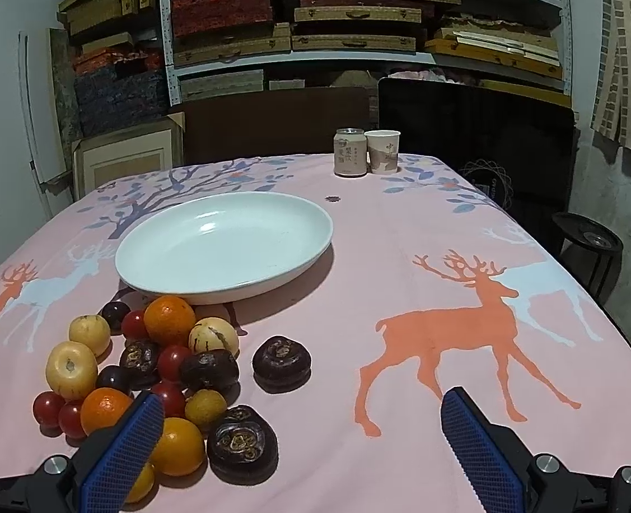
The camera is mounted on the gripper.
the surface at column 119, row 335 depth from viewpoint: 289 millimetres
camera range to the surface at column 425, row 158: 758 millimetres
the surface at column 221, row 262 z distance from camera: 383 millimetres
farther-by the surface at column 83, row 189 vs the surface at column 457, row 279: 1120 millimetres
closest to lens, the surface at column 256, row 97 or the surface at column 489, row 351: the surface at column 489, row 351
